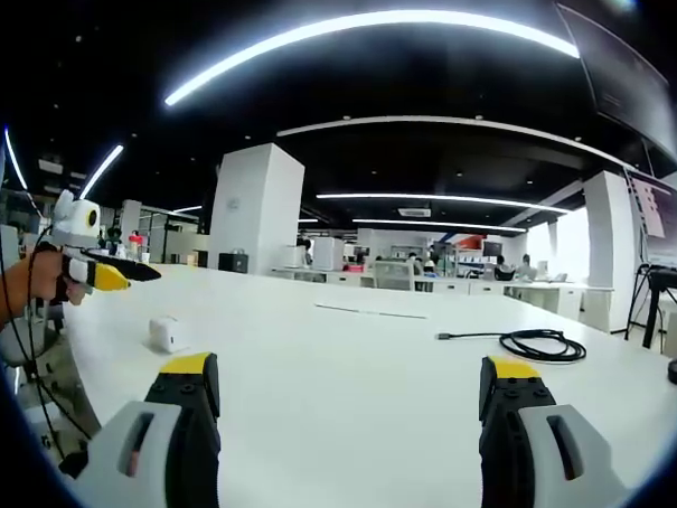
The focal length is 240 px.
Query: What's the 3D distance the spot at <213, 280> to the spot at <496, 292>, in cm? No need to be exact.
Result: 249 cm
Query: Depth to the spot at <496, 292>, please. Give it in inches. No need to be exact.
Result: 81 in
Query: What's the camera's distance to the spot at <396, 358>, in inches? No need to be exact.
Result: 11 in
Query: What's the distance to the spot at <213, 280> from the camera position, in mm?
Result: 1012 mm
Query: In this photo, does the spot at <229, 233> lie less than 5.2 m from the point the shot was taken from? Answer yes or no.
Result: yes
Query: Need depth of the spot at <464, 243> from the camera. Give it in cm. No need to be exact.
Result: 509 cm
